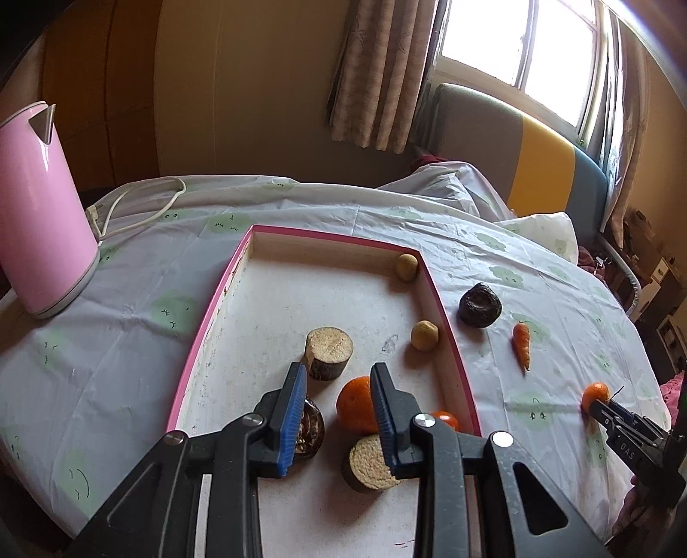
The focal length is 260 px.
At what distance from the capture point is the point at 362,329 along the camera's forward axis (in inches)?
8.89

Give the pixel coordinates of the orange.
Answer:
(596, 394)

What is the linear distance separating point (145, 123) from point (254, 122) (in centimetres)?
69.1

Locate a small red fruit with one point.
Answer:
(447, 420)

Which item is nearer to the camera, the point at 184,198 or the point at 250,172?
the point at 184,198

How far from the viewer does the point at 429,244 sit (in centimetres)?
35.4

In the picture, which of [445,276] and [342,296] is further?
[445,276]

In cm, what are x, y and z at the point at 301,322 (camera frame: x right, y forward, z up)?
(-3.1, 21.9, -1.9)

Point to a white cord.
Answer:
[140, 224]

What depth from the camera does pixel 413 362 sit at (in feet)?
0.686

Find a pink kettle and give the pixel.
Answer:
[41,215]

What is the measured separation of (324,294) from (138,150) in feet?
5.058

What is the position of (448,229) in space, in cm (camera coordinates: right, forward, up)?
(18.1, 39.4, 11.4)

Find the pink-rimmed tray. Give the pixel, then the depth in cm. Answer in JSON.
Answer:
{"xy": [442, 319], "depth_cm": 21.7}

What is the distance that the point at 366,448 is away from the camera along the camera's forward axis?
0.130m

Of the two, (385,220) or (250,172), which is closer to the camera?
(385,220)

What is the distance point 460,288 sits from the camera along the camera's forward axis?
11.71 inches

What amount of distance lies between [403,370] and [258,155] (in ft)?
4.289

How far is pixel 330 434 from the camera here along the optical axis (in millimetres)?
156

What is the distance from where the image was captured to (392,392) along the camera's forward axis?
0.301 feet

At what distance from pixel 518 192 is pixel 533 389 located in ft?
3.504

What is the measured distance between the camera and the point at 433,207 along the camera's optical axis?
43.2 centimetres
